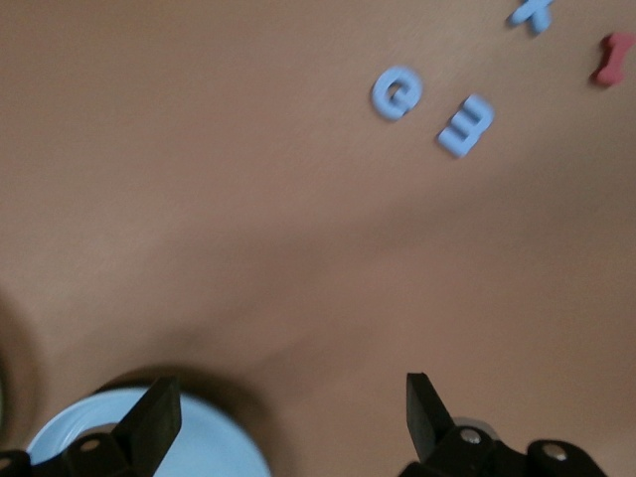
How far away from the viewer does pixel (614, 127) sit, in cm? Its depth is about 27.6cm.
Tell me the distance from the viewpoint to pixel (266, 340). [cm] That's 30.0cm.
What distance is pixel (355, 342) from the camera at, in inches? The depth is 11.9in.
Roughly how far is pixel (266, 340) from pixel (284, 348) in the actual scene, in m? It comes to 0.015m.
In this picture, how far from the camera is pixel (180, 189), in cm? Around 28.0cm.
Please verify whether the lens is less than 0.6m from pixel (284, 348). Yes
